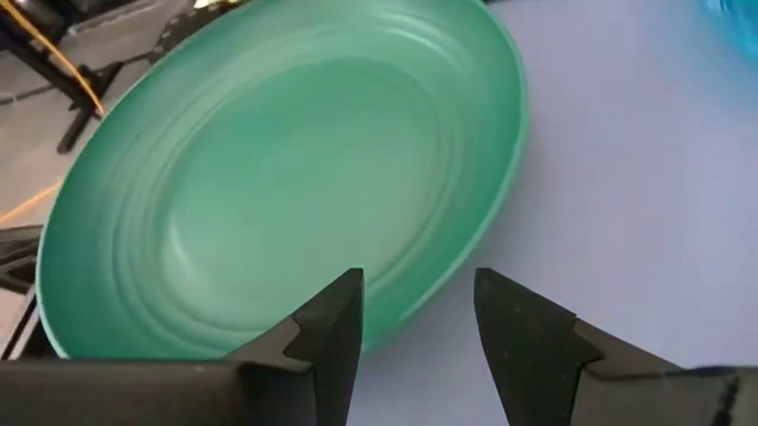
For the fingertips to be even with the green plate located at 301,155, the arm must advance four inches.
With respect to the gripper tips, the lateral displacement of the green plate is two inches left.
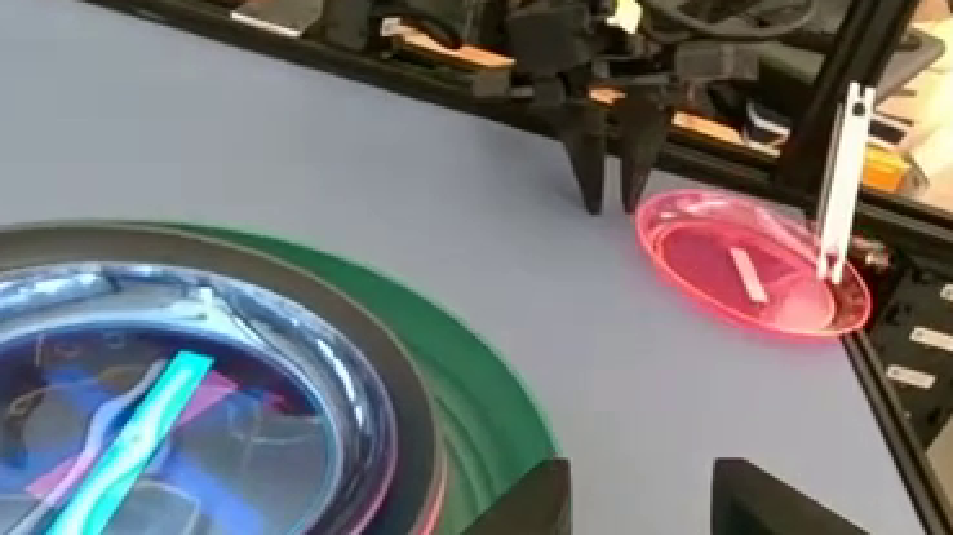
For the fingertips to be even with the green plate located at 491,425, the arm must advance seven inches.
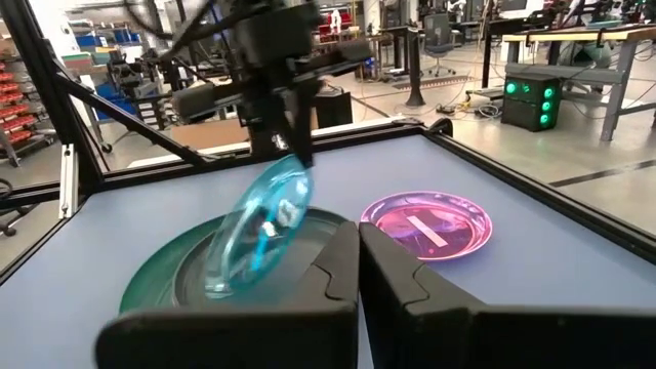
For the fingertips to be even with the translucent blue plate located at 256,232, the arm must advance six inches.
